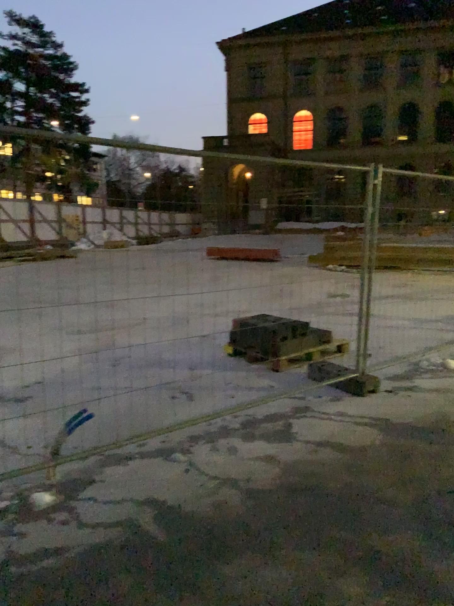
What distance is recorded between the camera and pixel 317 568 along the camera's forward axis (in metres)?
2.23

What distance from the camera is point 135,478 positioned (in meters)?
2.95

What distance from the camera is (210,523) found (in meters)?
2.54

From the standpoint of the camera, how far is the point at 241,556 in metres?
2.30

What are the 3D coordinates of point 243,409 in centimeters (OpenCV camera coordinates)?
(14, 91, 403)

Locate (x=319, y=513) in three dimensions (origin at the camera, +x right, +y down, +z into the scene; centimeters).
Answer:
(49, 115, 264)

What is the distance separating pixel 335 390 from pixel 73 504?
2562 millimetres

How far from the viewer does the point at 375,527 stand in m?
2.53

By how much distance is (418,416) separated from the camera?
12.9 ft

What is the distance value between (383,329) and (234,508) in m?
2.83

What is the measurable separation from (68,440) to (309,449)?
5.38 feet

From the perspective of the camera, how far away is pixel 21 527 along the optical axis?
2453 mm

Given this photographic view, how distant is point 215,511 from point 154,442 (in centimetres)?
89

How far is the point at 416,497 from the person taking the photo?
9.23 feet

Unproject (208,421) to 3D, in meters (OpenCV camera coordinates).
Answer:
(-0.14, 0.94, 3.79)

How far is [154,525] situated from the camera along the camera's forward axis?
99.0 inches
